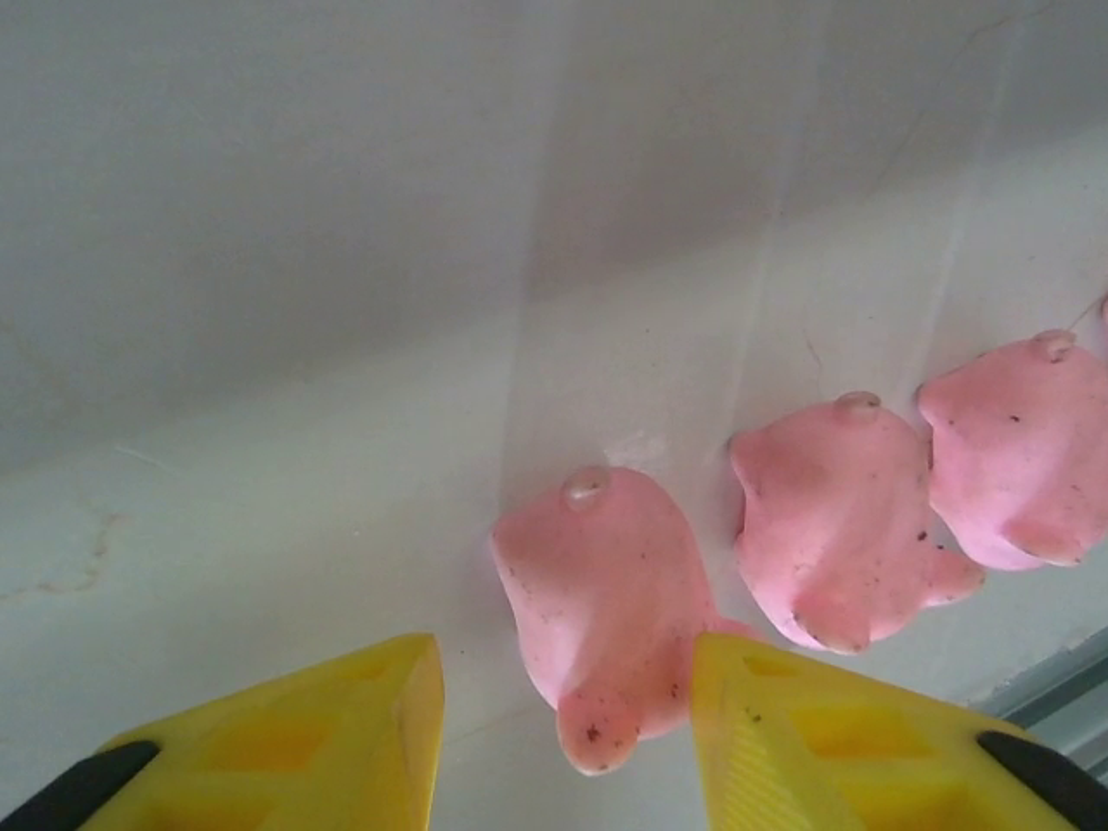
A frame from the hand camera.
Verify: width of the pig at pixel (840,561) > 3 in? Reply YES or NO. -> NO
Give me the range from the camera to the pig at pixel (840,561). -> 4.1 in
